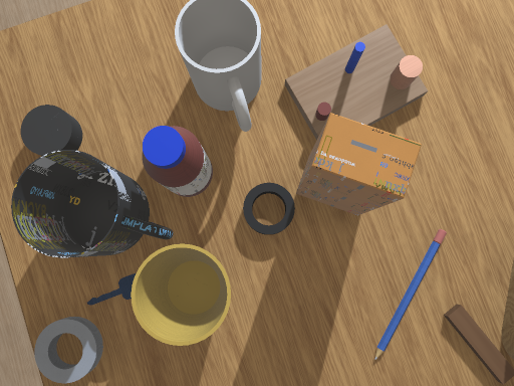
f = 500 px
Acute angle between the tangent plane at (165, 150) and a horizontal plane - 0°
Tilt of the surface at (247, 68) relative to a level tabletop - 90°
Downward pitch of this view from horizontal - 83°
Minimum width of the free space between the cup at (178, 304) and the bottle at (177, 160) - 47 mm
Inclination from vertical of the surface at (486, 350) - 90°
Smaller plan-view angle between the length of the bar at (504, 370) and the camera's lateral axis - 52°
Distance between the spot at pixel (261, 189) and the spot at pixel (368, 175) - 157 mm
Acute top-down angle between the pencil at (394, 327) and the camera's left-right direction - 60°
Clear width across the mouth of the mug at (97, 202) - 81 mm
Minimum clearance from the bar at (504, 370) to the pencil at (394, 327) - 33 mm
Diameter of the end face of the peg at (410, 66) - 21 mm
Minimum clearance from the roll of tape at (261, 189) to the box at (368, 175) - 7 mm
